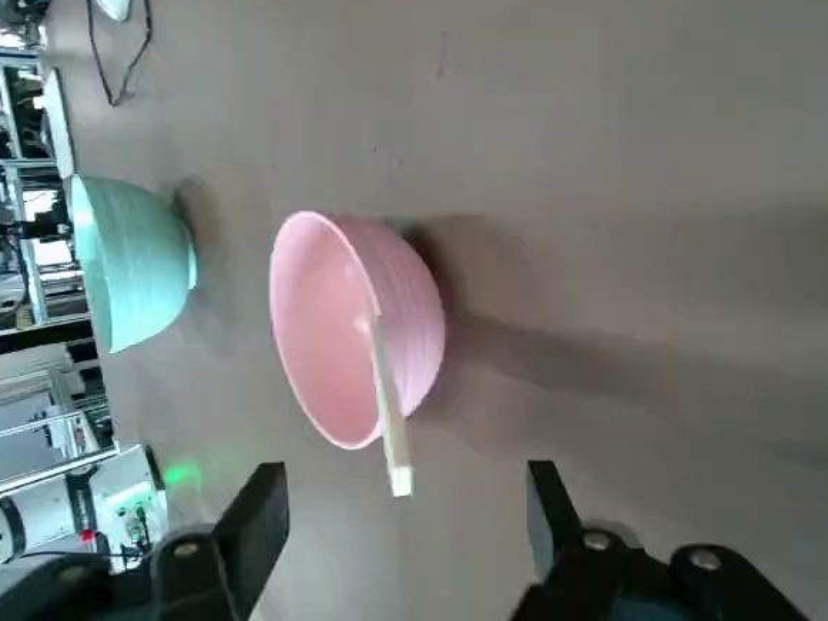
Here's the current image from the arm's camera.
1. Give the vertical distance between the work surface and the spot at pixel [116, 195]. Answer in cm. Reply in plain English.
Measured up from the work surface, the spot at pixel [116, 195] is at 7.2 cm.
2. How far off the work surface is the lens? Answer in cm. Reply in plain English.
The camera is 17.6 cm above the work surface.
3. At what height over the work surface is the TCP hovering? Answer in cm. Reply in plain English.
The fingertips are 9.6 cm off the work surface.
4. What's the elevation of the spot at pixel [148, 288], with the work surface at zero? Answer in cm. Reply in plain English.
The spot at pixel [148, 288] is 6.2 cm above the work surface.
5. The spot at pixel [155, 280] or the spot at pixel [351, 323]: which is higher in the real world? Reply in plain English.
The one that's higher is the spot at pixel [155, 280].
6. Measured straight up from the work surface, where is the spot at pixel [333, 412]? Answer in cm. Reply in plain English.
Relative to the work surface, the height of the spot at pixel [333, 412] is 4.9 cm.
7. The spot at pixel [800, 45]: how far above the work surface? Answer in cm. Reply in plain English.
Measured up from the work surface, the spot at pixel [800, 45] is at 0.0 cm.
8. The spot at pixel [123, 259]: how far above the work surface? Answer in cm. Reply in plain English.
Measured up from the work surface, the spot at pixel [123, 259] is at 8.1 cm.
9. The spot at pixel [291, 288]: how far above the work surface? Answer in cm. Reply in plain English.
Relative to the work surface, the height of the spot at pixel [291, 288] is 4.8 cm.
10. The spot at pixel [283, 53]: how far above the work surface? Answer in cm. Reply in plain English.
Relative to the work surface, the height of the spot at pixel [283, 53] is 0.0 cm.
